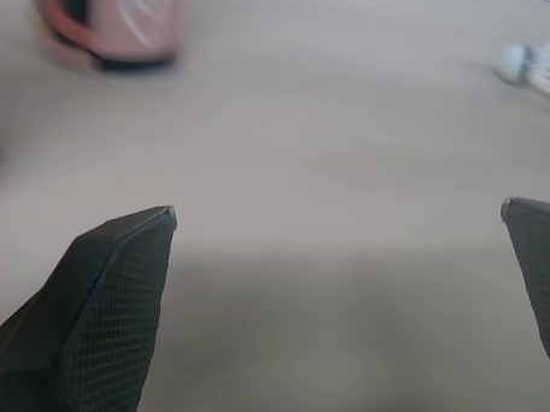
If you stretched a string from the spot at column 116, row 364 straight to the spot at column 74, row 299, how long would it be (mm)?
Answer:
13 mm
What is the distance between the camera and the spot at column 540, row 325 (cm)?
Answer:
8.5 cm
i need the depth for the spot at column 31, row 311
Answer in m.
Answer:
0.064 m
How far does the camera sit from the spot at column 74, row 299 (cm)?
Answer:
6.5 cm
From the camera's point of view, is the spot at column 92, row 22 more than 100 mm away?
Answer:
Yes
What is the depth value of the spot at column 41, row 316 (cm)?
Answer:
6.3 cm
